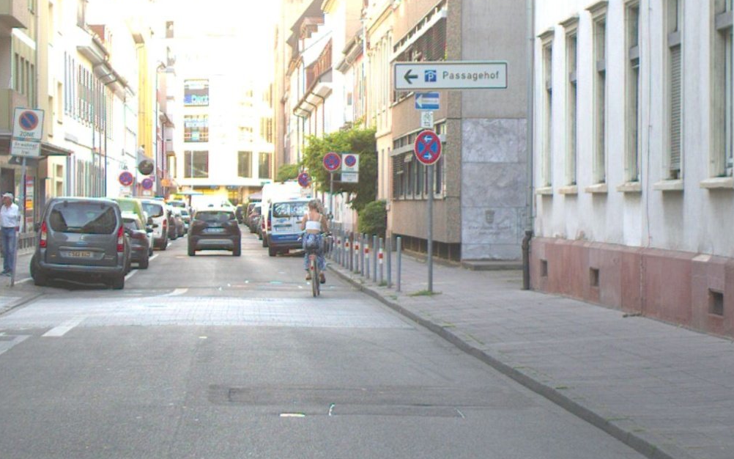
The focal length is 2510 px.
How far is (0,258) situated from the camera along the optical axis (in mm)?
54481

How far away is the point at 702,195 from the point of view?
30171 millimetres

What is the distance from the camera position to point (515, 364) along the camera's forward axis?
25.6 meters

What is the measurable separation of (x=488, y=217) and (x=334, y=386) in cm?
4009

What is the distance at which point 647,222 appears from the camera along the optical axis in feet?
113

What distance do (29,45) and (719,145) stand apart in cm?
4389

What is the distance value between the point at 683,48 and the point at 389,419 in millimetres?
13690

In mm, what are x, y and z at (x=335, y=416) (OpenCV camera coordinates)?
(-246, 1422, 19206)

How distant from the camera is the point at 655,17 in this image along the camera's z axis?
112ft

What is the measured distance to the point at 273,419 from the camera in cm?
1880

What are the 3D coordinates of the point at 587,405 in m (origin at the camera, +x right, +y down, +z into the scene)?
(1.79, 1.42, 20.51)

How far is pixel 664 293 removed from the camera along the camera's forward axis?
32.4 metres

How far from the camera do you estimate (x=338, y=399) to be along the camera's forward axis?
20867 millimetres

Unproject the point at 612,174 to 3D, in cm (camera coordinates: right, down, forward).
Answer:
(367, -82, 3773)

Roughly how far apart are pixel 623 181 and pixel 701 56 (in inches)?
264

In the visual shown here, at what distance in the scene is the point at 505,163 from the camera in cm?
6210
